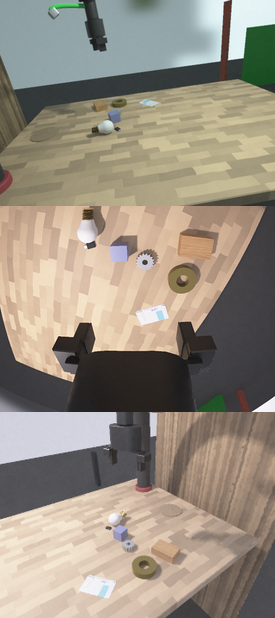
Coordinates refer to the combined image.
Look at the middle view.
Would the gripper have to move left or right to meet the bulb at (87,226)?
left
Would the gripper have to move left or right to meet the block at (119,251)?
left
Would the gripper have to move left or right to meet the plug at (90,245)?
left
